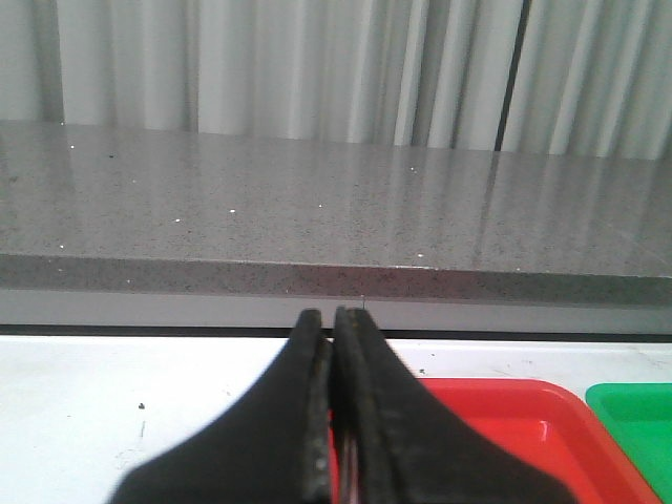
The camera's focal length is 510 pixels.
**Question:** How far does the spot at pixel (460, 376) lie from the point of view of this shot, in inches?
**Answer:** Maybe 22.0 in.

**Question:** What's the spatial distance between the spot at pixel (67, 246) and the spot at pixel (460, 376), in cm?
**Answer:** I get 44.9 cm.

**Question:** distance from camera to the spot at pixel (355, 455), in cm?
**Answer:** 8.2 cm or so.

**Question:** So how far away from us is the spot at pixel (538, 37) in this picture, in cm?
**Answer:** 116.4 cm, roughly.

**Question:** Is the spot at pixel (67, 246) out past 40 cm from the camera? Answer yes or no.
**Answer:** Yes.

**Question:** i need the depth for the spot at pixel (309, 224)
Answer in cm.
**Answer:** Depth: 68.4 cm.

